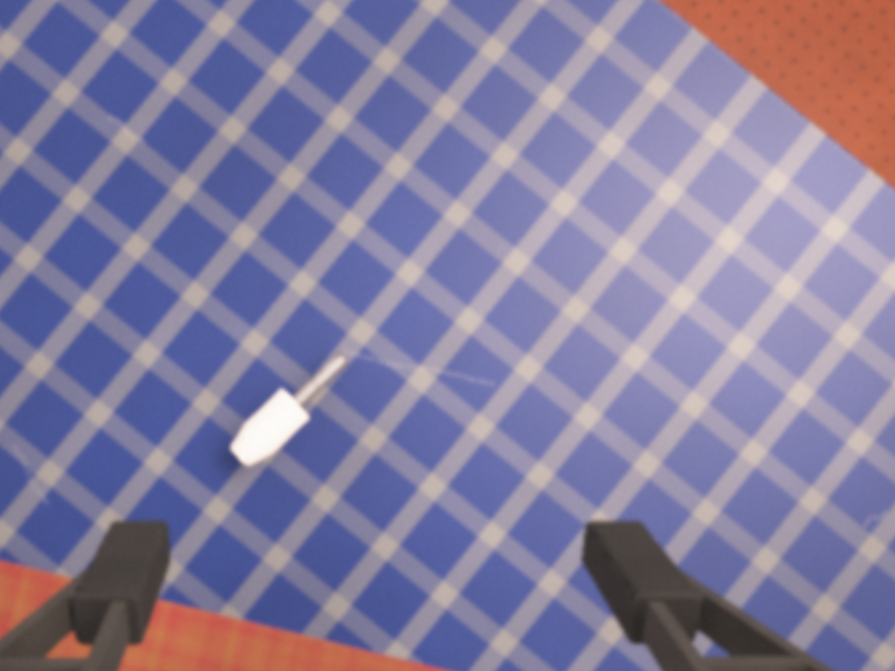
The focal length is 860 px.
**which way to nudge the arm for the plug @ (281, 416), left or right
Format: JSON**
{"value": "left"}

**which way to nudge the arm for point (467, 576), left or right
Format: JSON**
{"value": "right"}

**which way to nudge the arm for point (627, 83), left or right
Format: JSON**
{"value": "right"}

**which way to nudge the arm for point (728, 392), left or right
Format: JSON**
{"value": "right"}

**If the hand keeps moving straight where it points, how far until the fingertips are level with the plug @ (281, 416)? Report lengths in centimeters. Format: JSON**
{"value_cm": 7.2}

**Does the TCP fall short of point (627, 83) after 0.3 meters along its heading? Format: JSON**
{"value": false}

